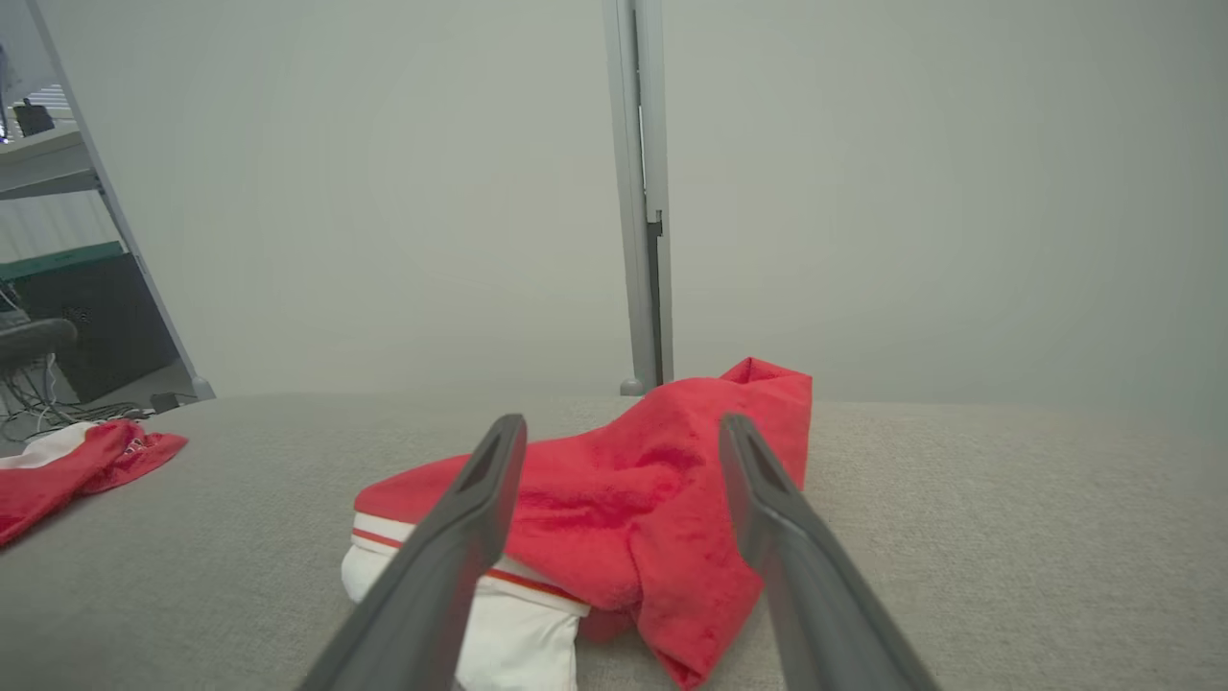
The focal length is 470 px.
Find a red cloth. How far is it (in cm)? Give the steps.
Pixel: (620, 521)
Edge pixels: (598, 636), (699, 378)
Size in the image = √((699 − 598)² + (636 − 378)²) = 277 px
True size ≈ 12.5 cm
Distance = focal length × true size ÷ size in the image = 470 × 12.5 ÷ 277 = 21.2 cm
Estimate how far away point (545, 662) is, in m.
0.177
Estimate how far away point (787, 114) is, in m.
0.575
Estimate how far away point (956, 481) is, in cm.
29.3
